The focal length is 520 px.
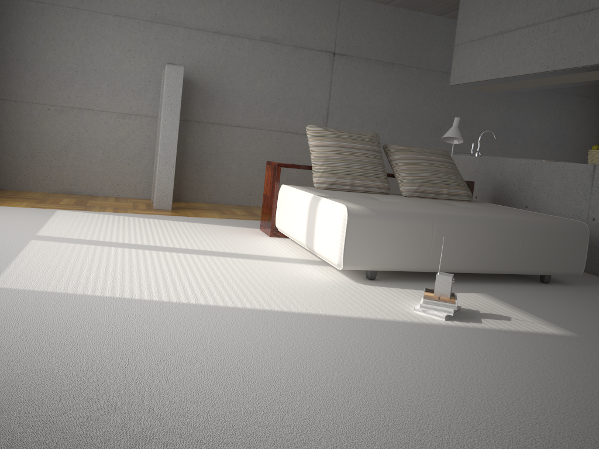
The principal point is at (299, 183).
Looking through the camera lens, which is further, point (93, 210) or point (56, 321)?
point (93, 210)

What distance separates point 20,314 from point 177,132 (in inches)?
153

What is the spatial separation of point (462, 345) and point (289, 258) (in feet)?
5.91

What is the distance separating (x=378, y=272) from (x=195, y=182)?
381 cm

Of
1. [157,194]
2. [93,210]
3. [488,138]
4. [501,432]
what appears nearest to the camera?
[501,432]

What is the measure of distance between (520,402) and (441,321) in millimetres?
914

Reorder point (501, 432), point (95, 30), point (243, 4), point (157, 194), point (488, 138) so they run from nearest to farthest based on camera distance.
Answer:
point (501, 432) < point (157, 194) < point (95, 30) < point (243, 4) < point (488, 138)

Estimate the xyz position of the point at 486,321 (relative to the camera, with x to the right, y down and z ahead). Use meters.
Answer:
(1.06, 0.79, 2.94)

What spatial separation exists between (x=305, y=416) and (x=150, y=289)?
1.49 meters

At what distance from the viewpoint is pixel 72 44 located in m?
6.42

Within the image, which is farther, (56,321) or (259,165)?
(259,165)

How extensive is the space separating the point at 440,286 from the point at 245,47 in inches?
199

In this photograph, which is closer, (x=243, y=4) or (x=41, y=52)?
(x=41, y=52)

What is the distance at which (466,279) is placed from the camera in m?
3.98

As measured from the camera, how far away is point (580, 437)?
5.68ft

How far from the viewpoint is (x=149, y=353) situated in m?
2.03

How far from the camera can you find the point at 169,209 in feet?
19.8

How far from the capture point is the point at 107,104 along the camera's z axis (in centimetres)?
661

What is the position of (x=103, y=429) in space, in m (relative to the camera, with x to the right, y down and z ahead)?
(-0.56, 0.71, 1.48)

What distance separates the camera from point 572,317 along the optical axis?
3223 millimetres

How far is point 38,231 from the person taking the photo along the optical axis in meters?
4.11

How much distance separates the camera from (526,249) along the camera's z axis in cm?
393

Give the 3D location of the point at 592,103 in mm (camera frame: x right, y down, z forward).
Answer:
(5169, -1413, 9130)
